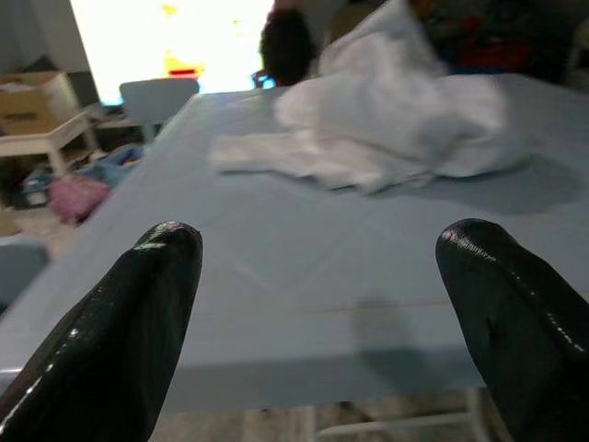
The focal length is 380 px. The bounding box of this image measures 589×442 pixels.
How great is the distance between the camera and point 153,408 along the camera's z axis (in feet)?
0.236

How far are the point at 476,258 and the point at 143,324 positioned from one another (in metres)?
0.070

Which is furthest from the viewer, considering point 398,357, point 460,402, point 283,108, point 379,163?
point 460,402

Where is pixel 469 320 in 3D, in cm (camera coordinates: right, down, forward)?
(4.0, 2.4, 8.7)

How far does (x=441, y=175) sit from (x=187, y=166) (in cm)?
28.2

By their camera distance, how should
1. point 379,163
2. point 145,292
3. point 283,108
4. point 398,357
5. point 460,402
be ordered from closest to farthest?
point 145,292
point 398,357
point 379,163
point 283,108
point 460,402

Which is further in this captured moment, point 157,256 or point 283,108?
point 283,108

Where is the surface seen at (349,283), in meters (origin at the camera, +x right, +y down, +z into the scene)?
(0.033, 0.042, 0.247)

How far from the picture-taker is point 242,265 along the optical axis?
0.267m

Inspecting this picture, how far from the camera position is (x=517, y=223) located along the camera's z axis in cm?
30.2

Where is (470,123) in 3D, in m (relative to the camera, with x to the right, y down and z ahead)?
(0.145, -0.081, 0.318)

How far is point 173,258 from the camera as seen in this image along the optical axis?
82 millimetres

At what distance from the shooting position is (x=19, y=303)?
0.239 metres

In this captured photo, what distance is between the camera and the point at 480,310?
0.082 meters

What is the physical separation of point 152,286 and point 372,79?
0.298m

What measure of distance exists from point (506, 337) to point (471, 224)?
0.101ft

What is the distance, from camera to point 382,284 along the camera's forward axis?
245 mm

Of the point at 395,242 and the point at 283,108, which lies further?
the point at 283,108

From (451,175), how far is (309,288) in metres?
0.195

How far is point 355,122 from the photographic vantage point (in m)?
0.314

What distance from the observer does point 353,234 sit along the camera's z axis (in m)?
0.295

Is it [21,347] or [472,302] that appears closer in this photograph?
[472,302]
